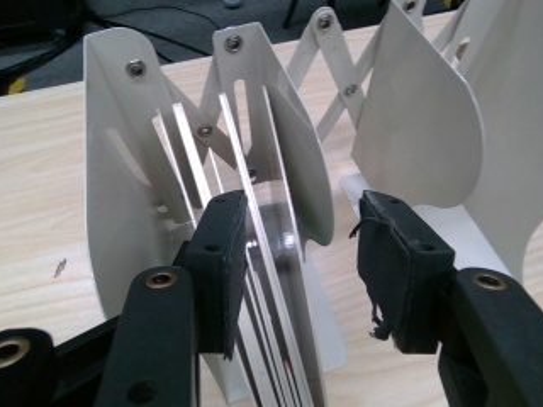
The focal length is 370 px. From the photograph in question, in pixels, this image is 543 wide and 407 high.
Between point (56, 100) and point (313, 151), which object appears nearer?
point (313, 151)

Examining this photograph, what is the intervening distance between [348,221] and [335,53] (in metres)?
0.134

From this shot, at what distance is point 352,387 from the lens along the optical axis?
0.235 metres

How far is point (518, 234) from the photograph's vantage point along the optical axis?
9.89 inches

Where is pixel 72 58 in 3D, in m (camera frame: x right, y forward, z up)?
(-0.719, 1.322, 0.523)

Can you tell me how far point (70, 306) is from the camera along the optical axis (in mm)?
270

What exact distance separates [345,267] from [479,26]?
17.8 cm

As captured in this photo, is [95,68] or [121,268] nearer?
[121,268]

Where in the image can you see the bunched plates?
[279,280]

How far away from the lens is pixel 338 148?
1.104 ft

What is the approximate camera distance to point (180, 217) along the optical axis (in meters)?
0.290

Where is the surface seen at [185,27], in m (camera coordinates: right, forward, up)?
(-0.312, 1.336, 0.639)

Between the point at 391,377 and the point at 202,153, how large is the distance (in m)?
0.190

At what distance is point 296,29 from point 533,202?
1.258 metres

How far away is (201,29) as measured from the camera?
132.8 centimetres

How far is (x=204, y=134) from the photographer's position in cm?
22.8

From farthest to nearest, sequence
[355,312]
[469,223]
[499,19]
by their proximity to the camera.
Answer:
[469,223]
[355,312]
[499,19]

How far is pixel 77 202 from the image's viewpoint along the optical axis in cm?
31.6
